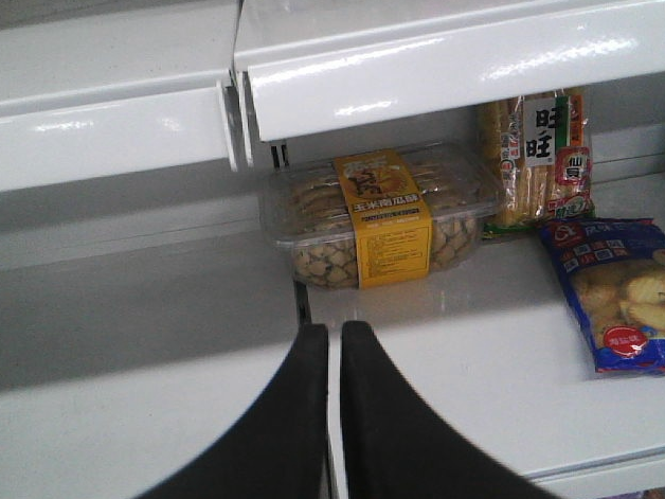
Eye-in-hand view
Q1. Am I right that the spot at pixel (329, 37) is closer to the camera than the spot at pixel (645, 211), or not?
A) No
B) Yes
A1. B)

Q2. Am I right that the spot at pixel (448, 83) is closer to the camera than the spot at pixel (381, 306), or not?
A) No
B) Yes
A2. B)

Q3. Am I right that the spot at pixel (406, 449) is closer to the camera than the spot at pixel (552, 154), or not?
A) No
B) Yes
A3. B)

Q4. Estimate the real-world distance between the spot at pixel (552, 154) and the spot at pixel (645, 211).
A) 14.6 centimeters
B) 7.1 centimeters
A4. A)

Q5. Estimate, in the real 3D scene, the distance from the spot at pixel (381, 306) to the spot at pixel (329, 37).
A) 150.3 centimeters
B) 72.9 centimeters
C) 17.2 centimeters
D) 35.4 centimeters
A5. D)

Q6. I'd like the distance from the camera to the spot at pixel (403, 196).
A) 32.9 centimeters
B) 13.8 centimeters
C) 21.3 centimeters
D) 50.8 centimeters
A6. D)

